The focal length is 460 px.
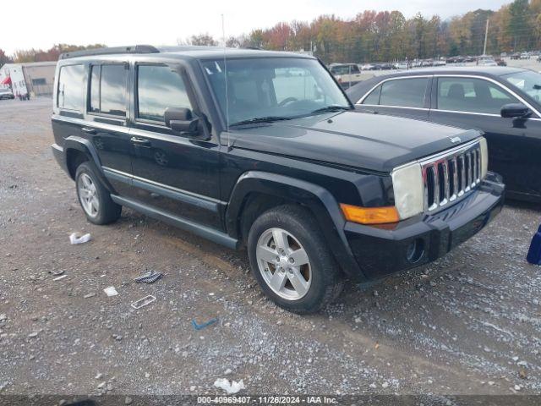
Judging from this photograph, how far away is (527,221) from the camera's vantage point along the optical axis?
5141 millimetres

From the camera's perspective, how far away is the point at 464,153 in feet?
11.5

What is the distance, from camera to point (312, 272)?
3221mm

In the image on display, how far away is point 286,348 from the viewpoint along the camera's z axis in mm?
3127

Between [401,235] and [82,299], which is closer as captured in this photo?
[401,235]

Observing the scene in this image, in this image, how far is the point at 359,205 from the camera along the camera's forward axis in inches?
113

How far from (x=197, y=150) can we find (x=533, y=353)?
2.83m

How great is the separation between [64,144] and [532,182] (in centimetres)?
559

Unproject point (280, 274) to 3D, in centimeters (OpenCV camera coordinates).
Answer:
(7, 55, 350)

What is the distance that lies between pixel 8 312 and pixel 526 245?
4785mm

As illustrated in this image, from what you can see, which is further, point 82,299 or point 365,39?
point 365,39

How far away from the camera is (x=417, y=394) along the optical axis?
2645 millimetres

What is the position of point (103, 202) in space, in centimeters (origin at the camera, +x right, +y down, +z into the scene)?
(-198, -1, 540)

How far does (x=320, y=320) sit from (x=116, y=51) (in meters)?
3.52

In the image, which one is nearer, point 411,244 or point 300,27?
point 411,244

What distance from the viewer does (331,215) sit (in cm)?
295

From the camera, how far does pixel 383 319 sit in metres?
3.40

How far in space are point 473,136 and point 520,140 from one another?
1.91m

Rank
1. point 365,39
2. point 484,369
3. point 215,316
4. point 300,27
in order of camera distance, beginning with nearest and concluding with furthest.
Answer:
point 484,369, point 215,316, point 300,27, point 365,39

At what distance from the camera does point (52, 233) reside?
5.50 meters

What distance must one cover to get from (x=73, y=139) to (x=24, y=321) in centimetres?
252

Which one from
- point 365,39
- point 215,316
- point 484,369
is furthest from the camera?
point 365,39

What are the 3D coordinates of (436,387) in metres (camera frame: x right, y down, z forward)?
(0.98, 1.09, 2.69)
